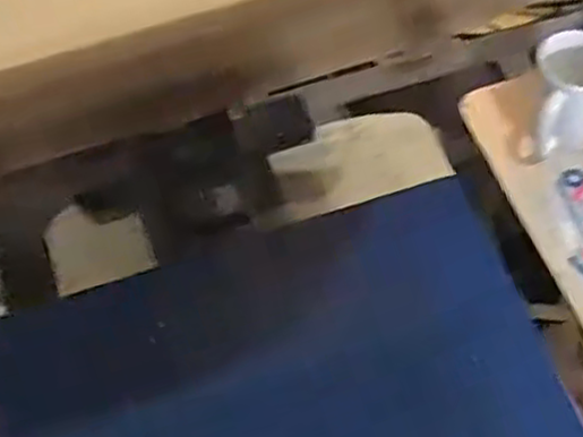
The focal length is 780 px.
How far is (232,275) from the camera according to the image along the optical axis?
71.1cm

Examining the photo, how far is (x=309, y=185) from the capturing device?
2.574 feet

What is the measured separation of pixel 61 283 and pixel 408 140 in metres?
0.366

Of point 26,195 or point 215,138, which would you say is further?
point 26,195

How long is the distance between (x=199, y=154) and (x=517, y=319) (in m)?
0.329

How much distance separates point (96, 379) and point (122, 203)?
16.3 centimetres

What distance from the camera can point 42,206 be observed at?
0.820 m

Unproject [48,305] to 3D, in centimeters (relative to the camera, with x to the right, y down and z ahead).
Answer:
(-21.6, 8.4, 78.2)

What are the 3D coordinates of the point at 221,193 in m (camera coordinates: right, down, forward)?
(-0.056, -0.020, 0.737)

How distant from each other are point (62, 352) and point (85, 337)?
23 millimetres

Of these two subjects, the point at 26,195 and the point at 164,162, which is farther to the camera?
the point at 26,195

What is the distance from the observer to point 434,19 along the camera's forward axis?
3.393ft

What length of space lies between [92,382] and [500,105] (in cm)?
49.7

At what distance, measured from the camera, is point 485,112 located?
849 mm

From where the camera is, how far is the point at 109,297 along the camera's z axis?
2.488 ft

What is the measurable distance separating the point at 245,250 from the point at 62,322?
0.600 ft

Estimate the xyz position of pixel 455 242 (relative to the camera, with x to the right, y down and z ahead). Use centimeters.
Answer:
(12.7, 1.8, 59.3)

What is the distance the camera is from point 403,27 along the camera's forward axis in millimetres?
1032

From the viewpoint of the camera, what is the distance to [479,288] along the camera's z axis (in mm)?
574

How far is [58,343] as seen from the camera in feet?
2.452
